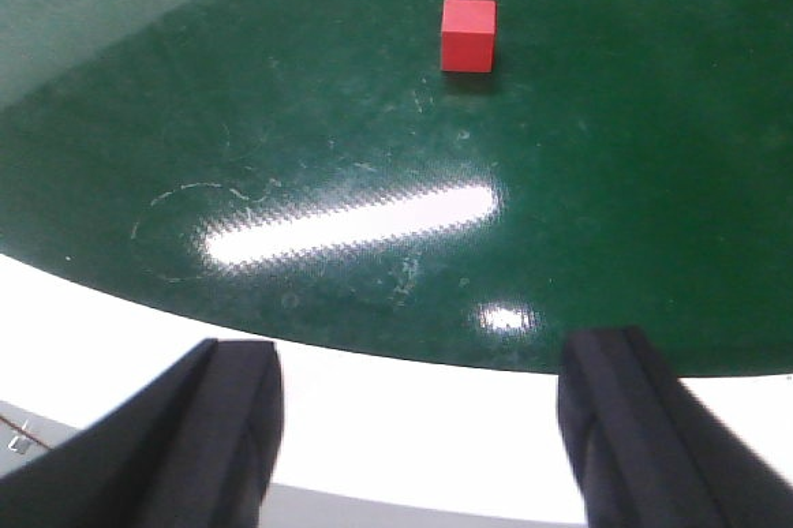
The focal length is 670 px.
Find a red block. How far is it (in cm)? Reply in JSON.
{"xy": [468, 32], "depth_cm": 45.2}
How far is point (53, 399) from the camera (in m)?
0.30
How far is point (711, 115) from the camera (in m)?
0.44
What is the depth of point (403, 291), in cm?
36.8
